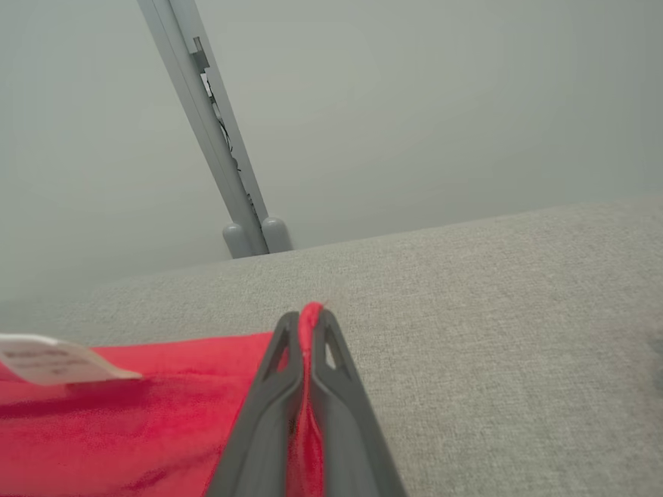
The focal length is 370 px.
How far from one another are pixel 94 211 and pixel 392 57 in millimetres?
519

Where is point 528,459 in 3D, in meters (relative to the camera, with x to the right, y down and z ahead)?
(0.072, 0.077, 0.134)

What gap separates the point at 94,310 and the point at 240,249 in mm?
360

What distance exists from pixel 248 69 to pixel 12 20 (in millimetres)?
309

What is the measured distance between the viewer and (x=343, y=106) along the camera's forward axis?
0.506m

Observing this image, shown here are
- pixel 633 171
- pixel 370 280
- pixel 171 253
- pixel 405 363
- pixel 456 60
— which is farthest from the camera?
pixel 171 253

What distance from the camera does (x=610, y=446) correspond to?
0.134 meters

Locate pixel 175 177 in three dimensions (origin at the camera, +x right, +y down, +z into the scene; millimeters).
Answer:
(-244, -110, 571)

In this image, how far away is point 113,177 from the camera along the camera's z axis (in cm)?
57.1

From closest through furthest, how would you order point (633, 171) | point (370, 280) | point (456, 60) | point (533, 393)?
1. point (533, 393)
2. point (370, 280)
3. point (456, 60)
4. point (633, 171)

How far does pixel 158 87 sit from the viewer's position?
19.62 inches

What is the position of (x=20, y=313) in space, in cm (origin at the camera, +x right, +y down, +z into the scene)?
(-27.6, 5.7, 30.0)

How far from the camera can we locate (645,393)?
5.85 inches

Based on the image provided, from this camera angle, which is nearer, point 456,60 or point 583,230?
point 583,230

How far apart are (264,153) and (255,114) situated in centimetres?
5.4

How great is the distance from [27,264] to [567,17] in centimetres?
93.1

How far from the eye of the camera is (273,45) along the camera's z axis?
470 mm

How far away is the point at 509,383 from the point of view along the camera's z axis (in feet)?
0.531

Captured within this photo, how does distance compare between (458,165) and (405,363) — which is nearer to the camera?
(405,363)

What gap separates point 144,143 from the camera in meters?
0.541

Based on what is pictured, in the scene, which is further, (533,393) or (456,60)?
(456,60)

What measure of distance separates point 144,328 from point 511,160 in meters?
0.506

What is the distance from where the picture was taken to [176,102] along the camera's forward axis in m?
0.510
